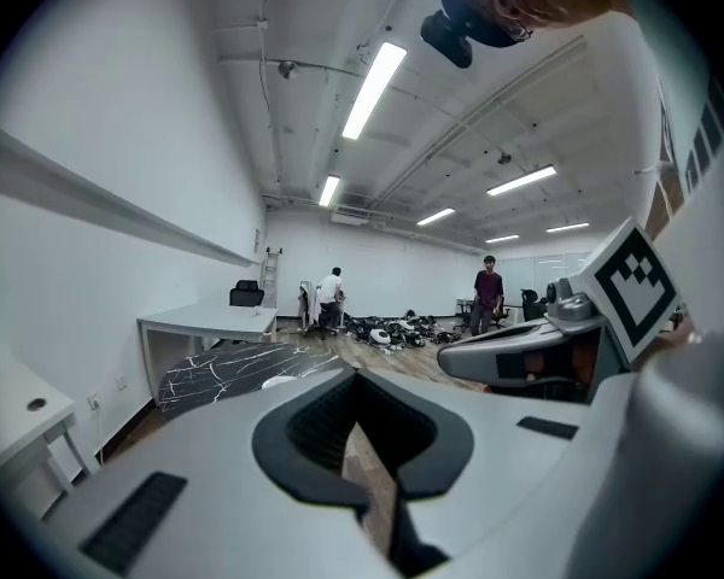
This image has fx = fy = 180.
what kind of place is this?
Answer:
an office-like room with white walls
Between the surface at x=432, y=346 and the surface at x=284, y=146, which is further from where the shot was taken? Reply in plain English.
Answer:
It would be the surface at x=432, y=346.
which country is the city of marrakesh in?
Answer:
morocco
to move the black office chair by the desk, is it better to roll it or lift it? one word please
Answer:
roll
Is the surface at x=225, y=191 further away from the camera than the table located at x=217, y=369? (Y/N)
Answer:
Y
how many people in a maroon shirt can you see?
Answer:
there's one person in a maroon shirt.
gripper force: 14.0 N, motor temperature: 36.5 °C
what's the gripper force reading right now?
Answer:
the gripper force is 14.0 N.
